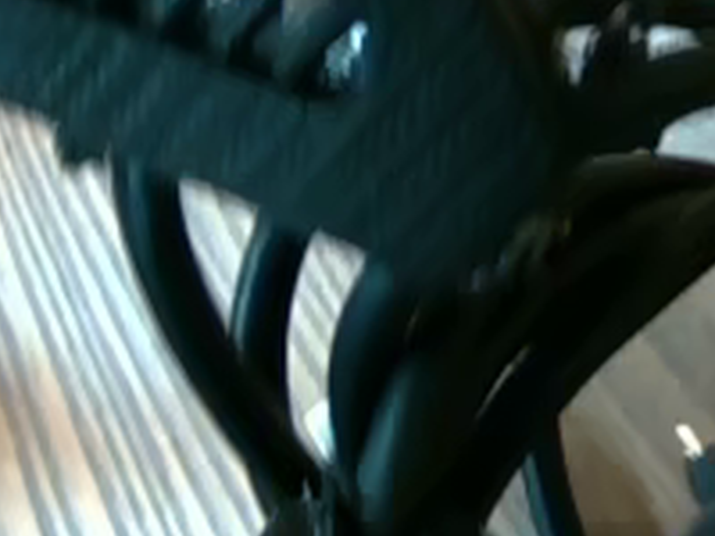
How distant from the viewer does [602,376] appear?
24.5cm

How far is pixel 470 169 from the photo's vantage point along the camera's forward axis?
80 mm

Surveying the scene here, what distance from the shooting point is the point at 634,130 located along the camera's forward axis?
3.44 inches

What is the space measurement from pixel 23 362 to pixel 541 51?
0.291 metres

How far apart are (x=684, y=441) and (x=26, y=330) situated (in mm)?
200

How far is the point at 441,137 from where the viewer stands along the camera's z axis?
0.261ft

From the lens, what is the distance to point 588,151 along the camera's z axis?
84 millimetres

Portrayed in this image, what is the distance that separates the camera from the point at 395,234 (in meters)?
0.083

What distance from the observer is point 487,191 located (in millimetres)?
81

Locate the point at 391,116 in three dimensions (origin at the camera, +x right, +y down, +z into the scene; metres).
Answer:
(0.002, -0.011, 0.079)

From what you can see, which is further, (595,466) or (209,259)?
(209,259)

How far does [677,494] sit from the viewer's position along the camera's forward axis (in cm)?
23.1

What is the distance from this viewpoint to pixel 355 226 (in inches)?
3.26

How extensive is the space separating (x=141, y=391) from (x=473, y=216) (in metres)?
0.247

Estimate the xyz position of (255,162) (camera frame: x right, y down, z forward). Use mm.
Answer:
(-7, -8, 82)

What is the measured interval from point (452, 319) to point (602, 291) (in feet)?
0.050

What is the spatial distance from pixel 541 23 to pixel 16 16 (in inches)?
1.45

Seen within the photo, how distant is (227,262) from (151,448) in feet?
0.170

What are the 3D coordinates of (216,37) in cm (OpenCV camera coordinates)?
(-1.0, -1.6, 8.0)
